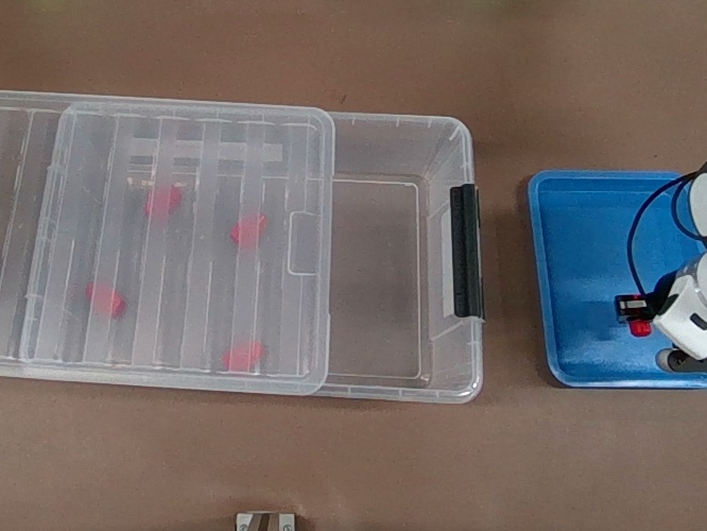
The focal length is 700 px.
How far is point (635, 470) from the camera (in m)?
0.99
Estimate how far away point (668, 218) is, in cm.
111.5
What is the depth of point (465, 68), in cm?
122.2
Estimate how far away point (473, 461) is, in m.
0.99
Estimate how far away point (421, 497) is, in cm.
97.8
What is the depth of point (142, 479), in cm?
99.5
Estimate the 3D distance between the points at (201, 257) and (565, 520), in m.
0.62
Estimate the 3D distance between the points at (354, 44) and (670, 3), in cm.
57.7
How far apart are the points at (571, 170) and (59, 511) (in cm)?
93.0
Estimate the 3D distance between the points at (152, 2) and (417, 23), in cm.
48.3
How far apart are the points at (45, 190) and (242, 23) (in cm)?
49.7
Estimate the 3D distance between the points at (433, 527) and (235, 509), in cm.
27.5
